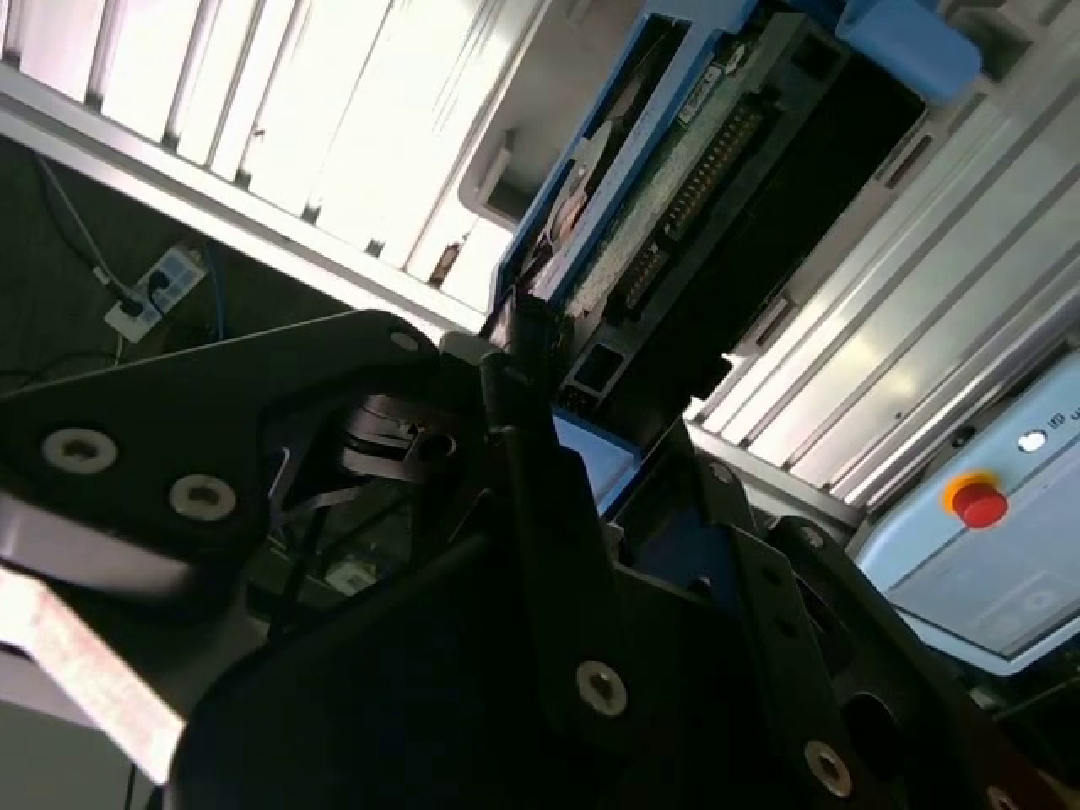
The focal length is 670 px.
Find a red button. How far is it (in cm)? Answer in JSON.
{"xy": [981, 505], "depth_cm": 42.2}
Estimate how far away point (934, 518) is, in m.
0.453
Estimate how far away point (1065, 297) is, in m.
0.412
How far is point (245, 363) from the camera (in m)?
0.090
